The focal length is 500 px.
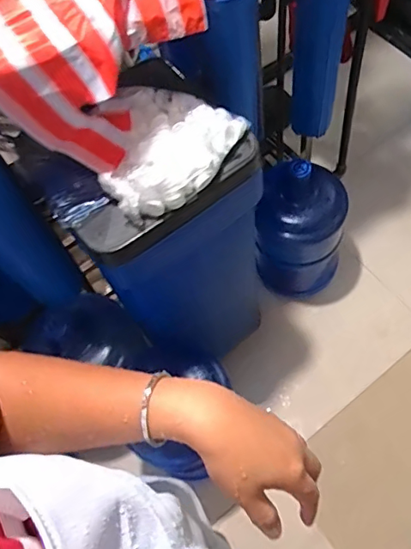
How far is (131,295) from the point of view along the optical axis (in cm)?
93.7

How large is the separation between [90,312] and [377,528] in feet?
3.269

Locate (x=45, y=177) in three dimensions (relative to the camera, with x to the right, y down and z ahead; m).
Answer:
(-0.268, -0.165, 0.859)

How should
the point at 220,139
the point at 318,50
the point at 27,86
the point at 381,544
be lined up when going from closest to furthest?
the point at 27,86 → the point at 220,139 → the point at 318,50 → the point at 381,544

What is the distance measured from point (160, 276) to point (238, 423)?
55.5 cm

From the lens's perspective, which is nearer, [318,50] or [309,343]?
[318,50]

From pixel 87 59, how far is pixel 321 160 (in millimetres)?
1122

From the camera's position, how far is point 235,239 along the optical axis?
100.3 centimetres

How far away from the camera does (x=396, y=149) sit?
5.662ft

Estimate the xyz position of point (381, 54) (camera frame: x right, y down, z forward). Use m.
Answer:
(0.663, -0.828, 1.797)

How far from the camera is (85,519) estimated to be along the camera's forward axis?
0.817 feet

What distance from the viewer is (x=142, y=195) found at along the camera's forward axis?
735mm

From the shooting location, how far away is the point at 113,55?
65.5 cm

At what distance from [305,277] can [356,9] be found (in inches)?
26.98

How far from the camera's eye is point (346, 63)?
1.192 metres

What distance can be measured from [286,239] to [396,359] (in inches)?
19.82

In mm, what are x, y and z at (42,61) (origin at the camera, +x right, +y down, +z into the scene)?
(-198, -261, 615)

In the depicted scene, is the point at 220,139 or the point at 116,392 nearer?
the point at 116,392

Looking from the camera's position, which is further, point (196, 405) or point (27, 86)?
point (27, 86)

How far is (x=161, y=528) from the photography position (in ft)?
1.037

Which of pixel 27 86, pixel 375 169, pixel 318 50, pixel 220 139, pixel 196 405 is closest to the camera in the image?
pixel 196 405

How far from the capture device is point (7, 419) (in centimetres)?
40.1

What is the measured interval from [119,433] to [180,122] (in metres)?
0.531
